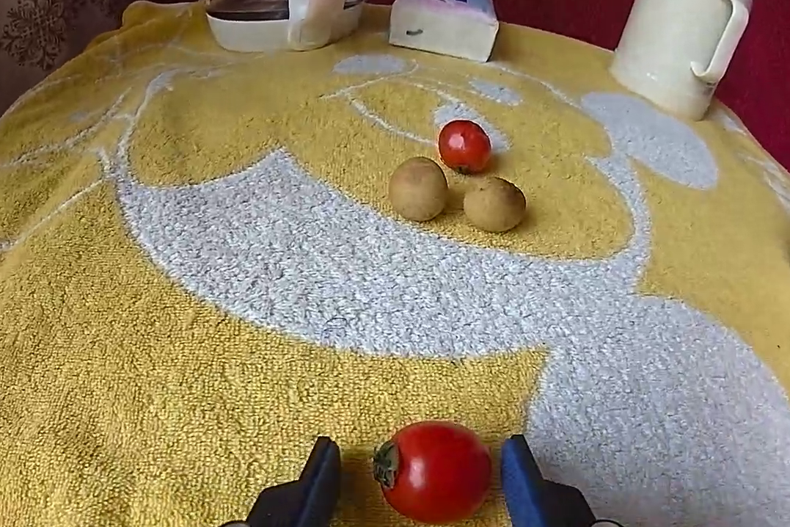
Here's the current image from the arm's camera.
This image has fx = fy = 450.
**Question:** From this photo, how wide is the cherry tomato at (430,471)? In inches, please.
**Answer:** 1.2 inches

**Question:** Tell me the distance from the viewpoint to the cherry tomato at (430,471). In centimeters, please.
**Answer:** 10.8 centimeters

